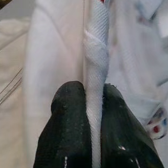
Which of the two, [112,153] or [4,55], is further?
[4,55]

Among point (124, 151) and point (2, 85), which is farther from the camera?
point (2, 85)

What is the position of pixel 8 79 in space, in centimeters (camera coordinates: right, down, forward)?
(-9.6, -0.6, 26.1)

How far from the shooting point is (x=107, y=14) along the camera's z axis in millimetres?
78

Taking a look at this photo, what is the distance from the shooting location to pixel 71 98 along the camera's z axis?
2.87 inches

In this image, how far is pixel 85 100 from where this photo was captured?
7.3cm

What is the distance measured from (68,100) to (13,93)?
0.645 feet

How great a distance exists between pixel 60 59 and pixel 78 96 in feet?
0.14

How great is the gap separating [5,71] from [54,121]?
0.724 feet

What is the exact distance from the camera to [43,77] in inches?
4.53

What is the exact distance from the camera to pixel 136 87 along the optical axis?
0.417ft

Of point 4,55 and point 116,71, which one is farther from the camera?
point 4,55

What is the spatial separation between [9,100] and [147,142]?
8.41 inches

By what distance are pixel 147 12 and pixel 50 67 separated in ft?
0.37

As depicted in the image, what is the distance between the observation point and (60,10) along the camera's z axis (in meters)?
0.12

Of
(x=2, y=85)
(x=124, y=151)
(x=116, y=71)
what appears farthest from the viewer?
(x=2, y=85)

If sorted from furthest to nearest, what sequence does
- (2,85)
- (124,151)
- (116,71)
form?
(2,85) > (116,71) > (124,151)

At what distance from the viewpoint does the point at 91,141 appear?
66mm

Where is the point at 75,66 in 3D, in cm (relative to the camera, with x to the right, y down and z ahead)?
(-0.5, -0.9, 10.6)

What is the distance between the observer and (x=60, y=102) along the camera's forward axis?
0.07 metres

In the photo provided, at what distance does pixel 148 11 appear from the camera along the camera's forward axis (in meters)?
0.19

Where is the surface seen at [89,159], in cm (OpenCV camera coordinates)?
(0.1, 2.2, 6.2)
